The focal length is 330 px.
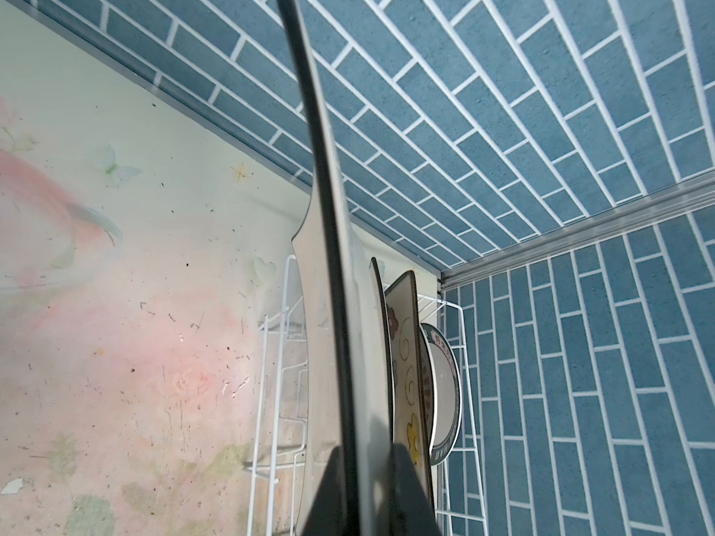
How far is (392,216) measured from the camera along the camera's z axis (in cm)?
63.1

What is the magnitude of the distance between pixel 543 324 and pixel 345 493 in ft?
2.085

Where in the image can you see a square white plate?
[325,252]

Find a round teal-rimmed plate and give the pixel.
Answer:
(444,389)

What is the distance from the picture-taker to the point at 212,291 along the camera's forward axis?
40.9 cm

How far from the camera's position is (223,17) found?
375 millimetres

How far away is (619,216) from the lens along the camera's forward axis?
549mm

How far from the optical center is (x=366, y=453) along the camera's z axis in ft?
0.224

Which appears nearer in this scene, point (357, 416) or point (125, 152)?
point (357, 416)

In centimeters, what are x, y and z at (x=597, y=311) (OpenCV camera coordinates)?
(40.4, 6.9, 54.2)

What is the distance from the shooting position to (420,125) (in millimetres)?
456

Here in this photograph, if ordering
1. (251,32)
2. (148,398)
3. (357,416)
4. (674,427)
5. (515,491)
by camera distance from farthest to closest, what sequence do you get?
1. (515,491)
2. (674,427)
3. (251,32)
4. (148,398)
5. (357,416)

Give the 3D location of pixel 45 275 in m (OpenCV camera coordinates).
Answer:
(-0.292, 0.006, 0.314)

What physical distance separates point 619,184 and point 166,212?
64.7cm

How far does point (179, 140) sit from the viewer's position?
0.437m

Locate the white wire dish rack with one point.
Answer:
(269, 373)

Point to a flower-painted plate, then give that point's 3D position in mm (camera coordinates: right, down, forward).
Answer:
(404, 363), at (46, 88, 317)

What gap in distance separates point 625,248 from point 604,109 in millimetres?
255

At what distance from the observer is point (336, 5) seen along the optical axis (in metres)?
0.349

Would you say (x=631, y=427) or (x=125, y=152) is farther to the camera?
(x=631, y=427)

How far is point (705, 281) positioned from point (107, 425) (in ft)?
2.481
